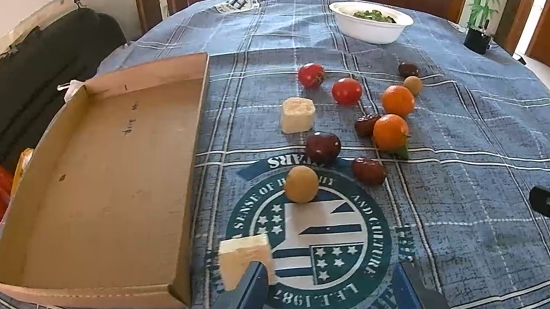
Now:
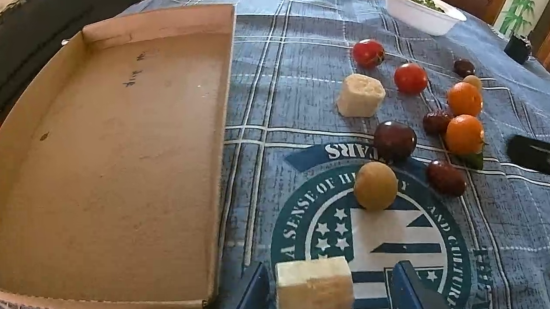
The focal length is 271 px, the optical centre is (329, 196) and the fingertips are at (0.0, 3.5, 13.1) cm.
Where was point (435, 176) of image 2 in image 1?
[358, 171]
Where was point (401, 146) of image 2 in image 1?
[326, 151]
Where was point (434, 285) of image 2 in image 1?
[354, 257]
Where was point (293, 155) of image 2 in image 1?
[243, 169]
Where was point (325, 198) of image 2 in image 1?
[265, 198]
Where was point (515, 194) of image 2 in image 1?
[448, 177]
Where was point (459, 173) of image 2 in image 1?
[384, 165]
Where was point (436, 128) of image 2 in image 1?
[365, 130]
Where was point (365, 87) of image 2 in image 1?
[298, 108]
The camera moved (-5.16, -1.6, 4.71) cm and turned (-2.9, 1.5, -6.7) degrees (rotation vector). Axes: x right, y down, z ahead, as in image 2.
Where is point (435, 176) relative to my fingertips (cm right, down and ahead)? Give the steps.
In image 1: (358, 171)
Lens distortion: too large to triangulate
Estimated depth ≈ 17.2 cm
Right of the camera ≈ 7.1 cm
Down from the camera ≈ -1.4 cm
Offset = (right, down, depth) − fingertips = (7.1, -1.4, 17.2) − (0.0, 3.5, 13.1) = (7.1, -4.9, 4.1) cm
If I closed now, would that point be between the fingertips? no
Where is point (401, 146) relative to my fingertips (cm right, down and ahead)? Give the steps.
In image 1: (326, 151)
Lens distortion: small
Corrected for the turn = (326, 151) rotated by (2.9, -1.5, 6.7) degrees = (325, 136)
Parallax in x = 325 − 401 = -76 px
Pixels from centre = 325 − 329 = -4 px
Depth = (focal length × move right − pixels from centre × move ahead) ÷ parallax = (271 × (-5.16) − (-4) × 4.71) ÷ (-76) = (-1398.36 − (-18.84)) ÷ (-76) = -1379.52 ÷ (-76) = 18.2 cm
Right of the camera ≈ 5.0 cm
Down from the camera ≈ -3.5 cm
Offset = (right, down, depth) − fingertips = (5.0, -3.5, 18.2) − (0.0, 3.5, 13.1) = (5.0, -7.0, 5.1) cm
If I closed now, would that point be between the fingertips? no
